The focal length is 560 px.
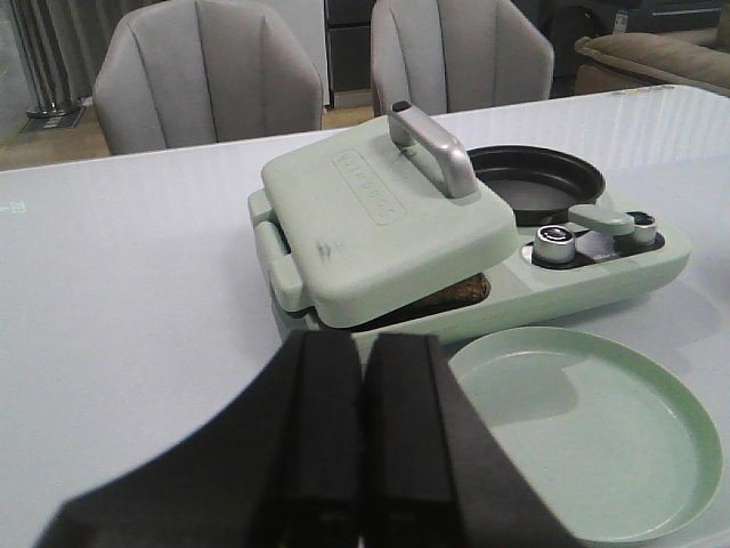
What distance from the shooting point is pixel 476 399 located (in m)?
0.42

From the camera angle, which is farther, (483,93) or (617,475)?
(483,93)

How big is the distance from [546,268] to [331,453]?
1.371 ft

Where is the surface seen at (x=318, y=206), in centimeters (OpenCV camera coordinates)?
(-4.0, -3.6, 47.9)

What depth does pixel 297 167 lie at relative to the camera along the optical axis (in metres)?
0.54

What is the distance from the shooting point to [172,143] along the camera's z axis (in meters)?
1.32

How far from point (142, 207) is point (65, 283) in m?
0.17

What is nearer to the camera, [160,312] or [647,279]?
[647,279]

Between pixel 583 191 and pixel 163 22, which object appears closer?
pixel 583 191

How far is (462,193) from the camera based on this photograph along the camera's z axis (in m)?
0.43

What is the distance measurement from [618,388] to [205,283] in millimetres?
389

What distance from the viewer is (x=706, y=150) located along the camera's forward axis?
2.706 feet

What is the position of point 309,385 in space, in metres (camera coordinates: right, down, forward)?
(-0.010, 0.023, 0.095)

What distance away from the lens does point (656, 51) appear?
1.68 m

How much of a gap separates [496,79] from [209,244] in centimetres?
105.1

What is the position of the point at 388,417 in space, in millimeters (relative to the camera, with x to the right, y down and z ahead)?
(3, 26, 85)

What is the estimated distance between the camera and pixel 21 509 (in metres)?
0.36

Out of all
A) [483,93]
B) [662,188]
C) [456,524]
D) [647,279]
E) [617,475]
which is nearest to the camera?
[456,524]

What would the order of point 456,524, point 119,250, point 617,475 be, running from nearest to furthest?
point 456,524 → point 617,475 → point 119,250

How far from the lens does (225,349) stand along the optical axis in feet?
1.59

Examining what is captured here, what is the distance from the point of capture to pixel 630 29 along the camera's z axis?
1.99 meters

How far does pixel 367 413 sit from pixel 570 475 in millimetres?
322

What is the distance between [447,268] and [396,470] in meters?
0.33
